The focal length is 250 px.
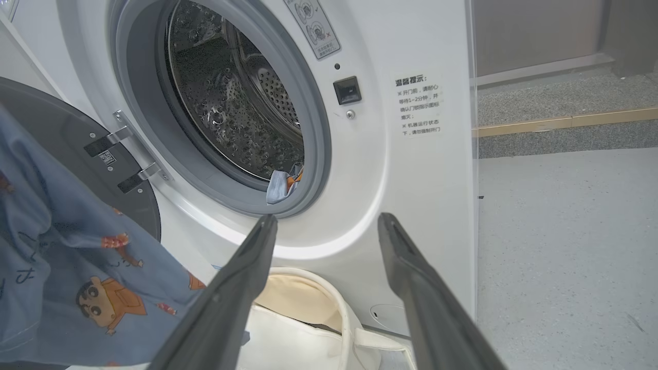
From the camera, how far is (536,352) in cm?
40.2

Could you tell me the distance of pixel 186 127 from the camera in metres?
0.455

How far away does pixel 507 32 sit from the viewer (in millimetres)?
866

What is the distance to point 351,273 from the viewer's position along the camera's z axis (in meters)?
0.389

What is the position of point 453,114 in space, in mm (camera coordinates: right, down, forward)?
(97, -54, 191)

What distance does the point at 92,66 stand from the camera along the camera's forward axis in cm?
35.9

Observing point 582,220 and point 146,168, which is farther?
point 582,220

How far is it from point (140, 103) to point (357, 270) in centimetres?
41.7

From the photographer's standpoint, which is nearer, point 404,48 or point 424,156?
point 404,48

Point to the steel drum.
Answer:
(231, 112)

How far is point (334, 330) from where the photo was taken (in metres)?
0.471

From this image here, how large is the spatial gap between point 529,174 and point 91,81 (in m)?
1.014

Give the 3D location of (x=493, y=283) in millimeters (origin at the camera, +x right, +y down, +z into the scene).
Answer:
(345, 206, 512)

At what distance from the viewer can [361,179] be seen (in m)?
0.290

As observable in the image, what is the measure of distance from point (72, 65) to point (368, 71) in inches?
17.05

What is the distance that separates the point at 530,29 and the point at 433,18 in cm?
102.2

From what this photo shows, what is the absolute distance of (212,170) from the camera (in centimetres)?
46.7

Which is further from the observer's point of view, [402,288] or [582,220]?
[582,220]
